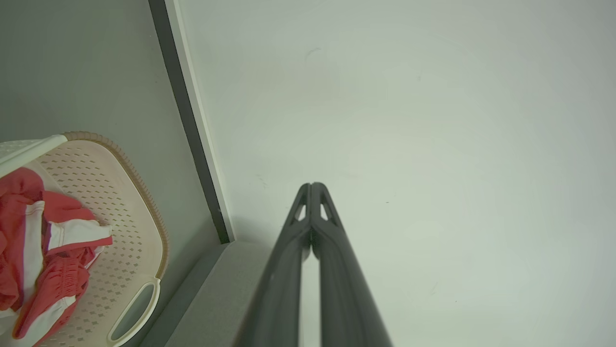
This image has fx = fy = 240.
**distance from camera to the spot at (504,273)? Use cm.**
Roughly 44.0 cm.

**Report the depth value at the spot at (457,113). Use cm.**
Roughly 32.6 cm.

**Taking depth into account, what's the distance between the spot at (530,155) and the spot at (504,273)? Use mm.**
Roughly 250 mm.

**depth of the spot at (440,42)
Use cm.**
Roughly 29.9 cm.

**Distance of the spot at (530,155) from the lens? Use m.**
Roughly 0.323 m.

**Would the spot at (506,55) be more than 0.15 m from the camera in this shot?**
Yep.

